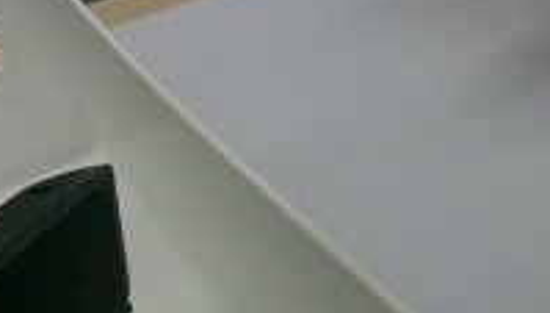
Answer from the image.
Estimate how far from the lens the surface at <335, 70> is.

Approximately 0.373 meters

Estimate how far the surface at <299, 34> lies from the surface at <462, 103> in the physical scene.

Approximately 0.132 meters

Please report the distance between the lens and the surface at <462, 103>.

Approximately 0.335 meters

How much distance lies between the surface at <122, 103> and the surface at <117, 54>, point to point?

Approximately 0.031 meters

Give me the range from the camera to the surface at <335, 90>.

Approximately 0.357 meters

What's the distance from my viewpoint to the surface at <327, 228>?

Approximately 0.274 meters

Roughly how much farther back than the surface at <117, 54> is the surface at <299, 34>?

Approximately 0.196 meters

